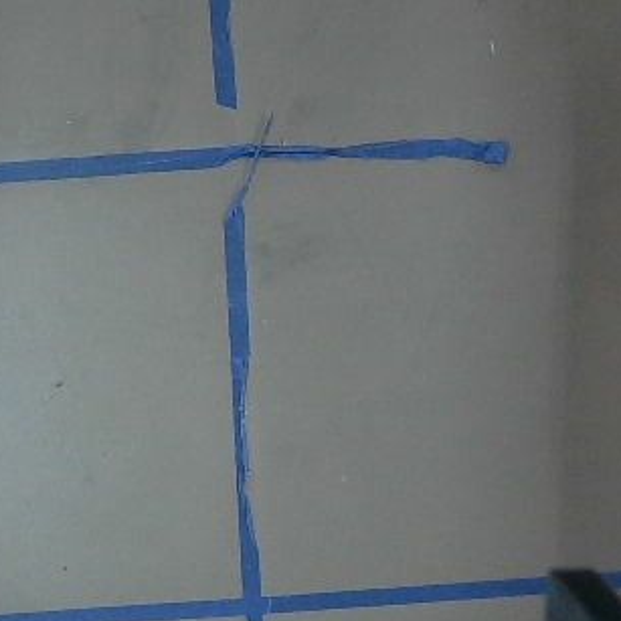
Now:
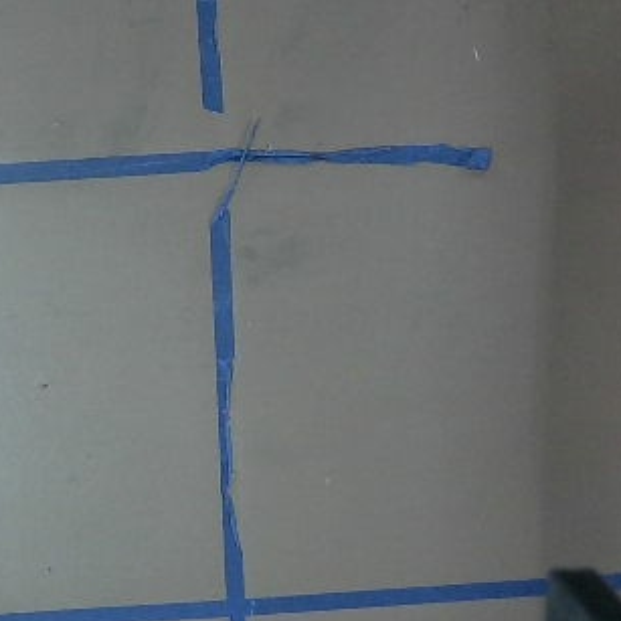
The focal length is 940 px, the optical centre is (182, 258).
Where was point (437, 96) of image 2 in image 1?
[453, 89]
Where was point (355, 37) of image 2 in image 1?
[369, 31]
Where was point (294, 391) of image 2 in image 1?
[310, 388]
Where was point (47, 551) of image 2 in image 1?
[63, 550]
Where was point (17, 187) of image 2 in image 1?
[29, 185]
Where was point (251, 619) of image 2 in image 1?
[268, 618]
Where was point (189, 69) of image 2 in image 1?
[201, 65]
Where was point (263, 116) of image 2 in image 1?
[277, 111]
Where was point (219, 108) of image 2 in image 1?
[232, 103]
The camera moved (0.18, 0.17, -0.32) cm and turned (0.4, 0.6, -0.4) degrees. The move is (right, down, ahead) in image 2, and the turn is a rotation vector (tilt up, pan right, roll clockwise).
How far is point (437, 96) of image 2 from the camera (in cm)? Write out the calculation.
Same point in image 1: (453, 89)
Lens distortion: small
With the camera's turn undone = (453, 89) rotated by (-0.4, -0.6, 0.4) degrees = (443, 98)
Shift in x = 443 − 437 = 6 px, too small to triangulate
Depth ≈ 45.4 cm
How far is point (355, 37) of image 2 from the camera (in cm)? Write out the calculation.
Same point in image 1: (369, 31)
Lens distortion: small
With the camera's turn undone = (369, 31) rotated by (-0.4, -0.6, 0.4) degrees = (360, 40)
Shift in x = 360 − 355 = 5 px, too small to triangulate
Depth ≈ 44.9 cm
